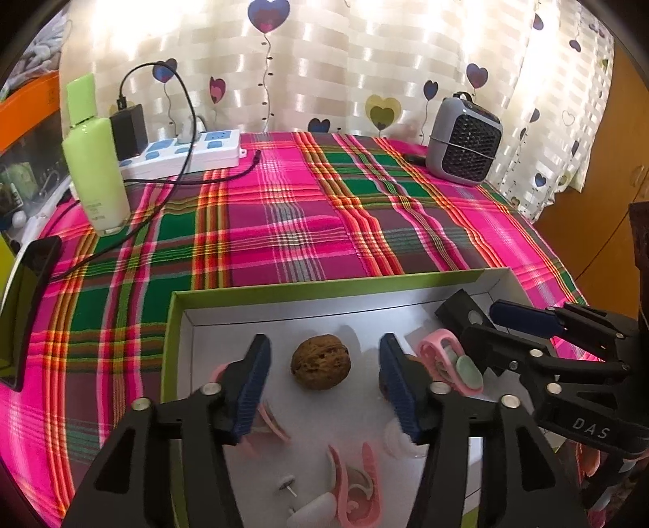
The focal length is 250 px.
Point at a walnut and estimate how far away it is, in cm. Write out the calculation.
Location: (320, 362)
Edges: (290, 370), (349, 356)
Apparent size = sqrt((349 - 290)^2 + (370 - 356)^2) = 61 px
Real size ≈ 3.0 cm
Distance from the camera = focal length * real size / apparent size = 250 * 3.0 / 61 = 12.3 cm
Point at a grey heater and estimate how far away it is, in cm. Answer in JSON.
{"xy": [465, 140], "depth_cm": 27.5}
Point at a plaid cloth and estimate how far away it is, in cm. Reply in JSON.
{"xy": [283, 211], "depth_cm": 21.5}
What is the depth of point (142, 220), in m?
0.19
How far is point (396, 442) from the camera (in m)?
0.11
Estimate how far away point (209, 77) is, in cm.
27.3
